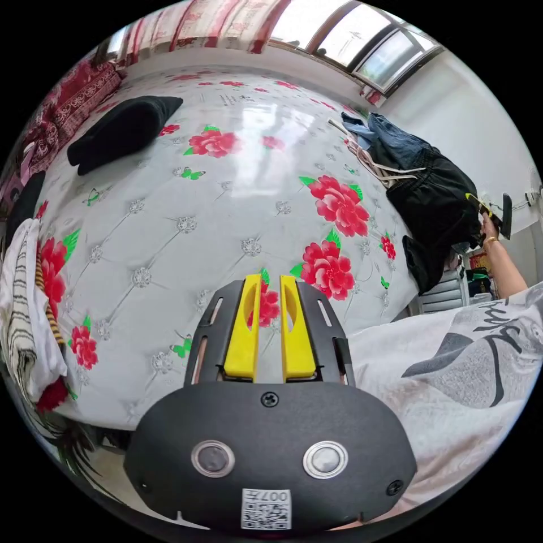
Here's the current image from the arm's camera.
The flowered bed cover at (186, 226) is how far from the spot at pixel (179, 215)? Roughly is fine. Use a full sentence.
Answer:
The estimated distance from the flowered bed cover at (186, 226) to the spot at pixel (179, 215) is 3 cm.
Based on this photo, what's the distance between the spot at pixel (279, 186) and the spot at pixel (269, 202)? Roughly is fine. Use a full sentence.
Answer:
The spot at pixel (269, 202) lies at a distance from the spot at pixel (279, 186) of about 6 cm.
Camera distance of the spot at pixel (279, 186)? Roughly is fine. Use a full sentence.
Answer:
In camera coordinates, the spot at pixel (279, 186) has a depth of 32 cm.
Which one is closer to the lens, the spot at pixel (269, 202) or the spot at pixel (150, 280), in this image? Use a full sentence.
Answer:
Between the spot at pixel (269, 202) and the spot at pixel (150, 280), the one closer to the camera is the spot at pixel (150, 280).
Which is the closer of the two, the spot at pixel (367, 320) or the spot at pixel (275, 283)? Use a full sentence.
Answer:
Weighing the spot at pixel (367, 320) against the spot at pixel (275, 283) for camera distance, the nearer is the spot at pixel (275, 283).
Tell me which of the spot at pixel (403, 233) and the flowered bed cover at (186, 226) sits nearer to the lens. Use a full sentence.
Answer:
Measured from the camera, the closer of the spot at pixel (403, 233) and the flowered bed cover at (186, 226) is the flowered bed cover at (186, 226).
what is distance of the spot at pixel (179, 215) to the camera
Roughly is fine. Use a full sentence.
Answer:
The depth of the spot at pixel (179, 215) is 23 cm.
